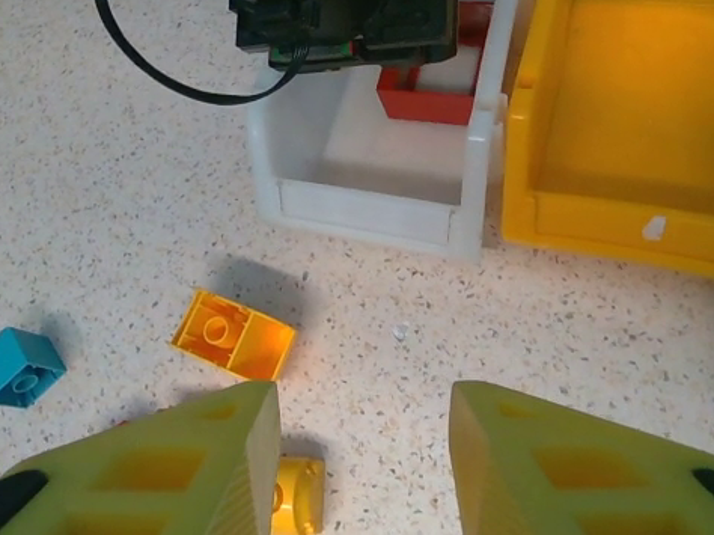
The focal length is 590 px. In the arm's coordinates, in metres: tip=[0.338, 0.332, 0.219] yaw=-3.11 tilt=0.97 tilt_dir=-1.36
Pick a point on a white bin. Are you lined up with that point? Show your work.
White bin: pixel (368, 208)
Going straight down, the gripper lands at: (480, 469)
Error right in the image: about -0.038 m
Error up in the image: about 0.115 m
Image right, in the arm's axes = (cos(yaw), sin(yaw)) = (cos(-3.11), sin(-3.11)) = (-1.000, -0.032)
Image up, in the arm's axes = (-sin(yaw), cos(yaw)) = (0.032, -1.000)
Move = error right * image right + error up * image up = -0.038 * (-1.000, -0.032) + 0.115 * (0.032, -1.000) = (0.042, -0.114) m
Target = tip + move = (0.338, 0.332) + (0.042, -0.114) = (0.380, 0.218) m
Length of the move = sqrt(0.042^2 + (-0.114)^2) = 0.121 m
Lined up (within 0.02 m)? 0.121 >= 0.02, so no
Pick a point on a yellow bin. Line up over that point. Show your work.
Yellow bin: pixel (654, 216)
Going straight down, the gripper lands at: (480, 469)
Error right in the image: about 0.087 m
Error up in the image: about 0.094 m
Image right, in the arm's axes = (cos(yaw), sin(yaw)) = (cos(-3.11), sin(-3.11)) = (-1.000, -0.032)
Image up, in the arm's axes = (-sin(yaw), cos(yaw)) = (0.032, -1.000)
Move = error right * image right + error up * image up = 0.087 * (-1.000, -0.032) + 0.094 * (0.032, -1.000) = (-0.084, -0.097) m
Target = tip + move = (0.338, 0.332) + (-0.084, -0.097) = (0.254, 0.235) m
Length of the move = sqrt((-0.084)^2 + (-0.097)^2) = 0.128 m
Lined up before moving (within 0.02 m)? 0.128 >= 0.02, so no
